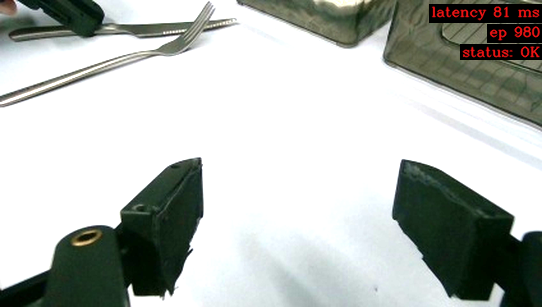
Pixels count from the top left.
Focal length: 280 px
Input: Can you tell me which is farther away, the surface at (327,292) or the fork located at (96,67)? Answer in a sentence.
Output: The fork located at (96,67) is deeper.
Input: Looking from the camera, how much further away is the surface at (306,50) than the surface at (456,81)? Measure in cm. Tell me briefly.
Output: Estimated 4.9 centimeters.
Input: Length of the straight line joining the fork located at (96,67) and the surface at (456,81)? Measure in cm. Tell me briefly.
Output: Straight line: 27.6 centimeters.
